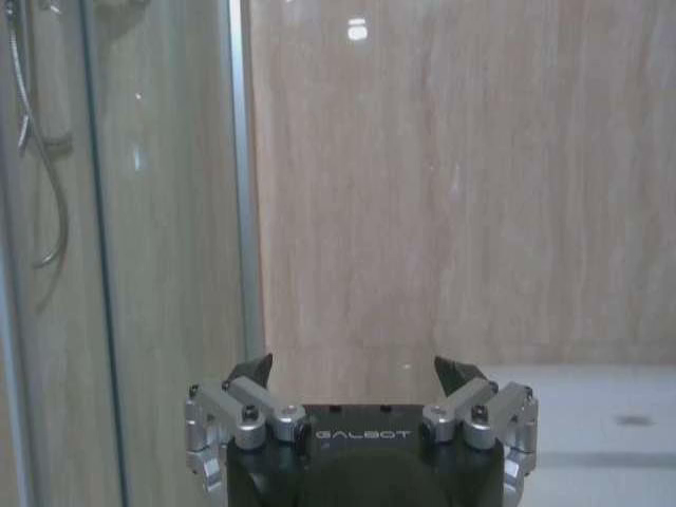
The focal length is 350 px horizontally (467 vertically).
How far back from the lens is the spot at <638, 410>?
About 459 mm from the camera.
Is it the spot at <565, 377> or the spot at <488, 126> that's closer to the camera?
The spot at <565, 377> is nearer.
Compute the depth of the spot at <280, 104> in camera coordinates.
The camera is 722 mm from the spot at <280, 104>.
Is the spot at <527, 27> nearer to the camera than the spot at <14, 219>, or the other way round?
The spot at <14, 219> is closer.
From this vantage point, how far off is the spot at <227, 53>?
Approximately 666 mm.
